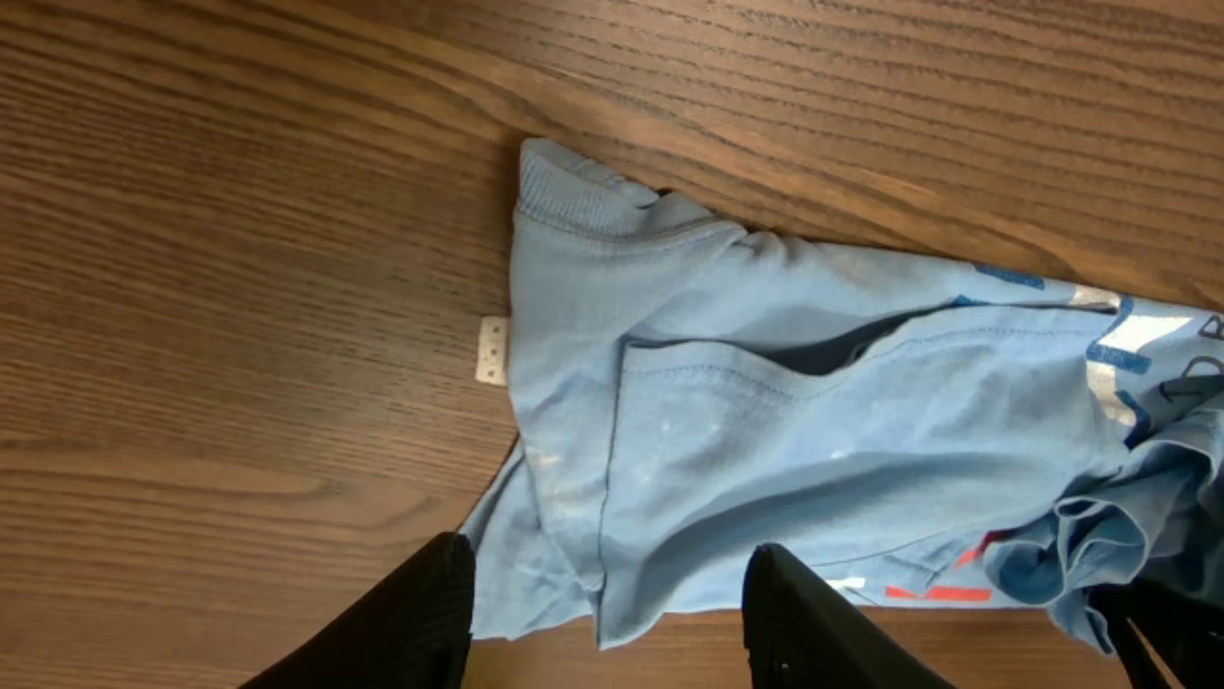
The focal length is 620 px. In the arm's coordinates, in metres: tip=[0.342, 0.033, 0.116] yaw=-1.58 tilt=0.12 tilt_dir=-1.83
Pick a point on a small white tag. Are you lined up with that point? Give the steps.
Small white tag: at (494, 324)
Where the gripper would land: (567, 272)
Error right in the image ≈ -0.025 m
Error up in the image ≈ -0.017 m
Image right, in the arm's axes = (cos(yaw), sin(yaw)) = (cos(-1.58), sin(-1.58)) = (-0.009, -1.000)
Image up, in the arm's axes = (-sin(yaw), cos(yaw)) = (1.000, -0.009)
Move = error right * image right + error up * image up = -0.025 * (-0.009, -1.000) + (-0.017) * (1.000, -0.009) = (-0.017, 0.025) m
Goal = tip + move = (0.342, 0.033) + (-0.017, 0.025) = (0.325, 0.058) m
Distance to move = sqrt((-0.017)^2 + 0.025^2) = 0.030 m
Lined up (within 0.02 m)? 0.030 >= 0.02, so no
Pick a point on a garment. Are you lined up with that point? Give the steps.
Garment: at (932, 420)
Where the gripper would land: (567, 272)
Error right in the image ≈ 0.135 m
Error up in the image ≈ -0.057 m
Image right, in the arm's axes = (cos(yaw), sin(yaw)) = (cos(-1.58), sin(-1.58)) = (-0.009, -1.000)
Image up, in the arm's axes = (-sin(yaw), cos(yaw)) = (1.000, -0.009)
Move = error right * image right + error up * image up = 0.135 * (-0.009, -1.000) + (-0.057) * (1.000, -0.009) = (-0.058, -0.134) m
Goal = tip + move = (0.342, 0.033) + (-0.058, -0.134) = (0.284, -0.101) m
Distance to move = sqrt((-0.058)^2 + (-0.134)^2) = 0.146 m
Lined up (within 0.02 m)? 0.146 >= 0.02, so no
